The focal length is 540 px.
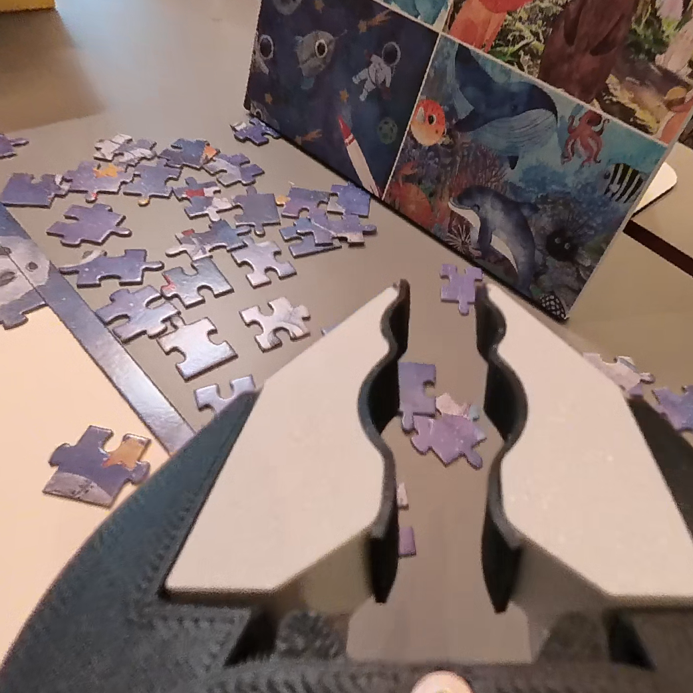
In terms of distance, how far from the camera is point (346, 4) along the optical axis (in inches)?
13.66

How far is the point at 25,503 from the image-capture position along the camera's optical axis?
0.238 m

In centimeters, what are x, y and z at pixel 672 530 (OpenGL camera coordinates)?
(4.3, -2.4, -6.4)

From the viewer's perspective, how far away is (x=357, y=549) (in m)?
0.070

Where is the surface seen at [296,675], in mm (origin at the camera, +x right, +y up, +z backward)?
(-4, -32, -54)

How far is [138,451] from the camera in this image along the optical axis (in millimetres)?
252

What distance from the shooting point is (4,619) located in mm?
211

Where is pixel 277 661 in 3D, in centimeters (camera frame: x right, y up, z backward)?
(-0.6, -3.3, -6.0)

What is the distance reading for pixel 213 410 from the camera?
26.6 cm

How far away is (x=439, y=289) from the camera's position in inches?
12.67

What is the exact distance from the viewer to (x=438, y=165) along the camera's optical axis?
0.334 meters

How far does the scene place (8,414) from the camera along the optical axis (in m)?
0.265
